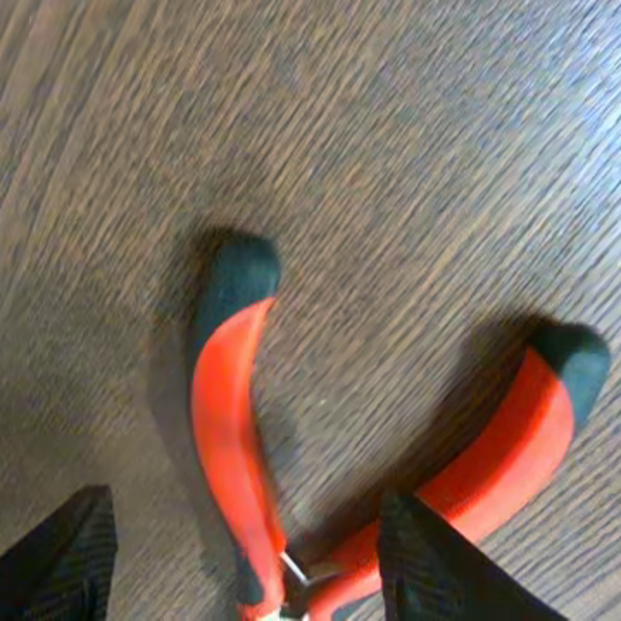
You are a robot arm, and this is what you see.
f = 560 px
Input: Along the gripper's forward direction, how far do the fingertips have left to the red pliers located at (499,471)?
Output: 11mm from the fingertips.
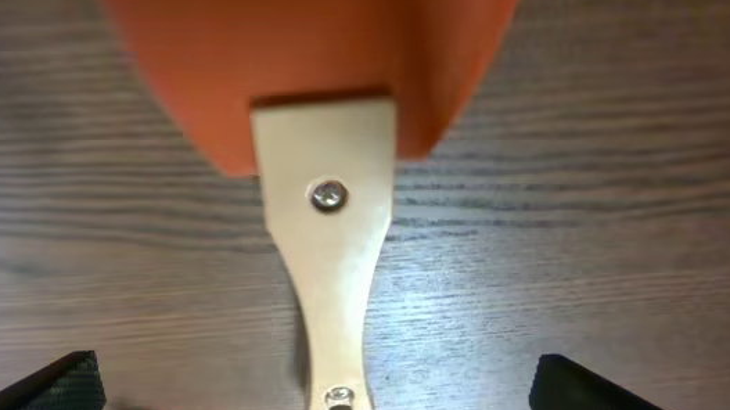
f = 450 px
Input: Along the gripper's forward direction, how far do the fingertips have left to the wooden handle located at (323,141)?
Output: 36mm from the fingertips.
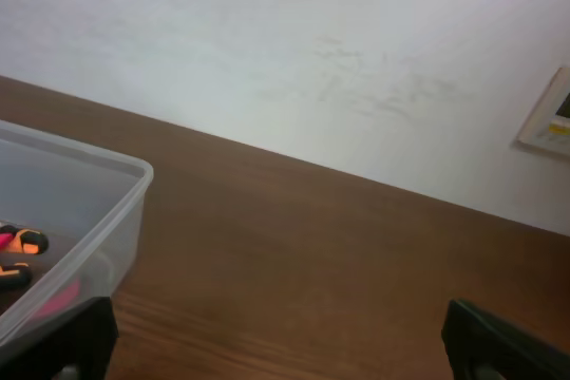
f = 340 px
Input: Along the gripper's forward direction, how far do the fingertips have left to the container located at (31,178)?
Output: 202mm from the fingertips.
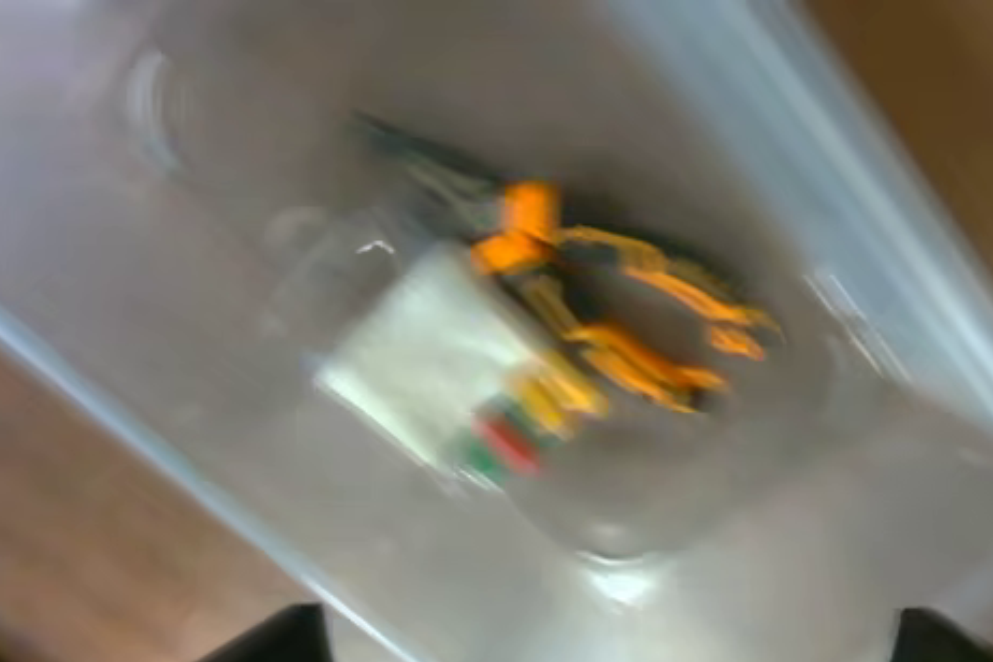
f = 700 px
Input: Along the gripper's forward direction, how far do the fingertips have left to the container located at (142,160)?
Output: 185mm from the fingertips.
